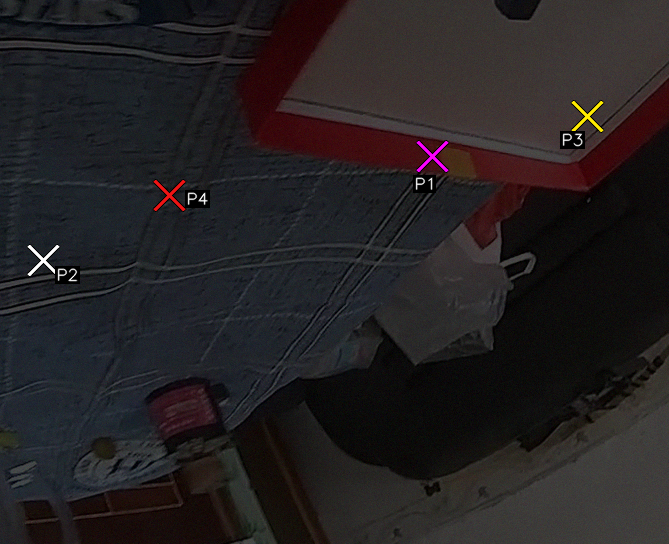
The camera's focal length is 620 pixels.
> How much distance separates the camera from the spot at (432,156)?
Looks like 30 centimetres.
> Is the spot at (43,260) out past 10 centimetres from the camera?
yes
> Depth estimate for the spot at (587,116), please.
That's 35 centimetres.
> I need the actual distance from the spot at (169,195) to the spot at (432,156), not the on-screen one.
Approximately 13 centimetres.
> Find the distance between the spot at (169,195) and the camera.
Estimated at 28 centimetres.
